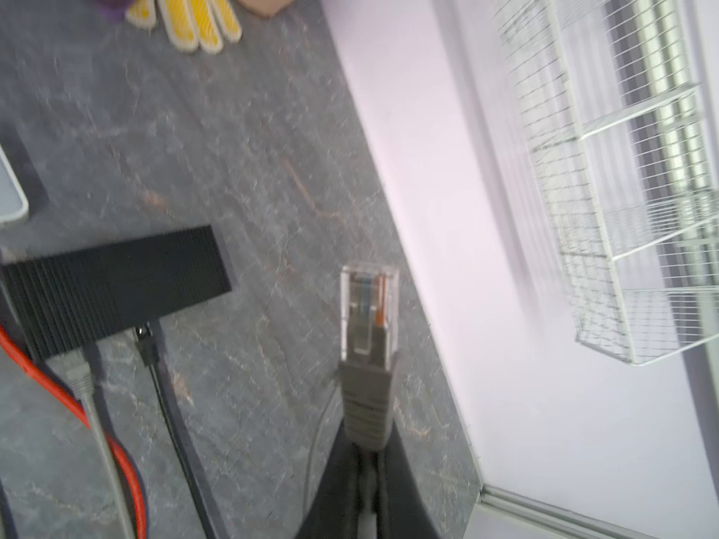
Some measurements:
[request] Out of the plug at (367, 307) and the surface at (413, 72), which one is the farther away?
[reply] surface at (413, 72)
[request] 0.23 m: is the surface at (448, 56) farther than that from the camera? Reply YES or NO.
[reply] YES
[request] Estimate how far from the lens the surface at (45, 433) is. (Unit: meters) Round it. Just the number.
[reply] 0.22
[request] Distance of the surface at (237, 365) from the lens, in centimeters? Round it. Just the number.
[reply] 33
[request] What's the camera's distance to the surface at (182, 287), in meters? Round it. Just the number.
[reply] 0.27
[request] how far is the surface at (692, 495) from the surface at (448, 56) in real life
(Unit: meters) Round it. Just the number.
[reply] 0.72
